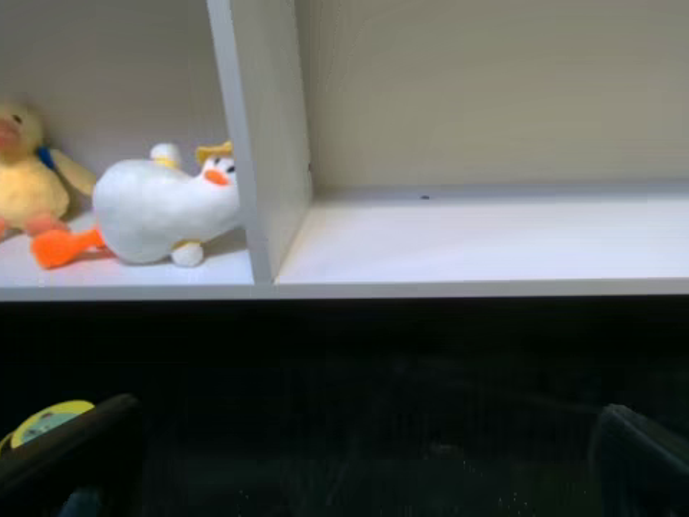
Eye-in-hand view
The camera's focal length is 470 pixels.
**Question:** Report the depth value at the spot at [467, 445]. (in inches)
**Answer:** 11.3 inches

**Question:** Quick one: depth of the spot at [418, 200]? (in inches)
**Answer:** 17.5 inches

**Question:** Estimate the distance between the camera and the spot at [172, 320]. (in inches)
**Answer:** 17.4 inches

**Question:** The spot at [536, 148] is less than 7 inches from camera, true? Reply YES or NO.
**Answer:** NO

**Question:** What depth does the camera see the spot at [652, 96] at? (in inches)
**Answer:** 16.3 inches

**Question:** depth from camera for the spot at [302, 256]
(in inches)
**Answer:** 13.9 inches

